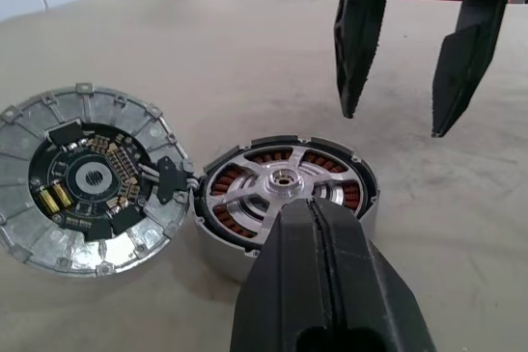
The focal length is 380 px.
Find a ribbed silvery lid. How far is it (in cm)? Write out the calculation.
Location: (25, 235)
Edge pixels: (33, 96), (133, 267)
Apparent span = sqrt((133 - 33)^2 + (267 - 96)^2) = 198 px
Actual span: about 8.0 cm
Distance = focal length * actual span / apparent span = 380 * 8.0 / 198 = 15.4 cm
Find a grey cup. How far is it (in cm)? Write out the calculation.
Location: (372, 219)
Edge pixels: (197, 228), (370, 169)
Apparent span = sqrt((370 - 197)^2 + (228 - 169)^2) = 183 px
Actual span: about 8.6 cm
Distance = focal length * actual span / apparent span = 380 * 8.6 / 183 = 17.9 cm
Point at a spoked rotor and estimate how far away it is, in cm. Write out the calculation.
Location: (257, 188)
Edge pixels: (198, 229), (368, 165)
Apparent span = sqrt((368 - 198)^2 + (229 - 165)^2) = 182 px
Actual span: about 8.7 cm
Distance = focal length * actual span / apparent span = 380 * 8.7 / 182 = 18.2 cm
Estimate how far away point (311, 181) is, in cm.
18.0
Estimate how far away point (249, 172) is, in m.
0.189
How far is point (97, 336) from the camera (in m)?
0.150
